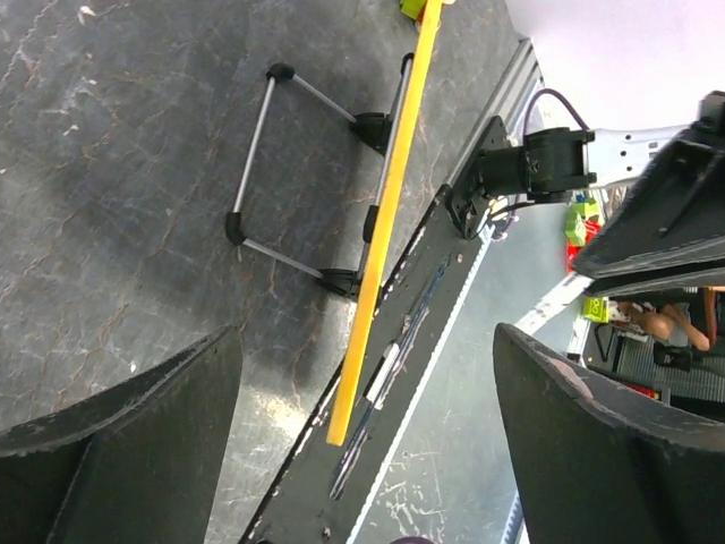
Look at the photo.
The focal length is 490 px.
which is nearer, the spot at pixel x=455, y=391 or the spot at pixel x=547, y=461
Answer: the spot at pixel x=547, y=461
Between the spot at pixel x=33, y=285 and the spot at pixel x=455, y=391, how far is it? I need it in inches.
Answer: around 19.1 inches
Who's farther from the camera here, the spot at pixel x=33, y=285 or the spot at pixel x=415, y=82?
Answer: the spot at pixel x=33, y=285
